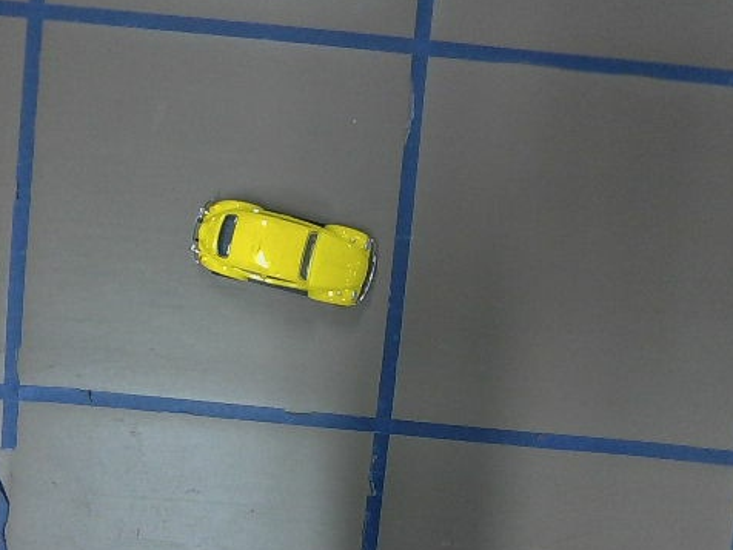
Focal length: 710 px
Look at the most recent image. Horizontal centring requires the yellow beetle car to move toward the right.
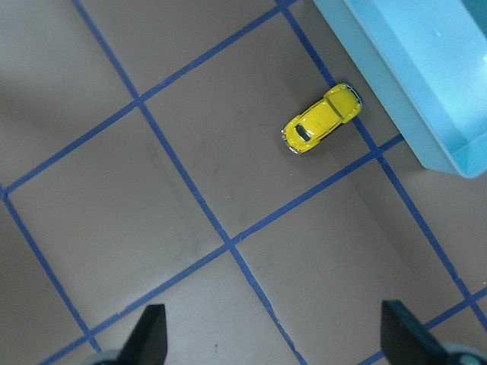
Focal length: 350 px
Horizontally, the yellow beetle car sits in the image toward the right.
